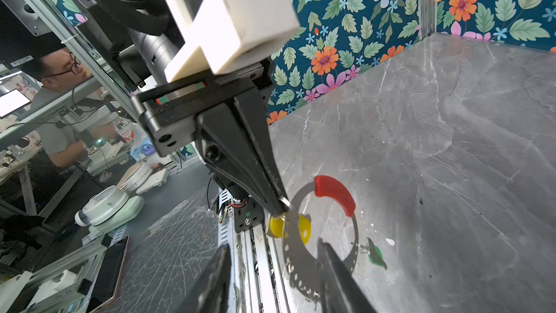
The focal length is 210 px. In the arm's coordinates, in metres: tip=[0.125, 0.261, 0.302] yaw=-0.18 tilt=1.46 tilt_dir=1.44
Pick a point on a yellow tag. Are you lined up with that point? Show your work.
Yellow tag: pixel (305, 228)
Spot straight below the gripper: below the image
Offset right in the image ≈ 0.008 m
Offset up in the image ≈ 0.036 m
Image right, in the arm's axes = (cos(yaw), sin(yaw)) = (cos(-0.18), sin(-0.18)) = (0.984, -0.179)
Image up, in the arm's axes = (-sin(yaw), cos(yaw)) = (0.179, 0.984)
Move = offset right × image right + offset up × image up = 0.008 × (0.984, -0.179) + 0.036 × (0.179, 0.984) = (0.014, 0.034) m
New position = tip + move = (0.125, 0.261) + (0.014, 0.034) = (0.139, 0.295) m
Length of the move = √(0.014² + 0.034²) = 0.037 m
Lined up (within 0.02 m)? 0.037 ≥ 0.02, so no
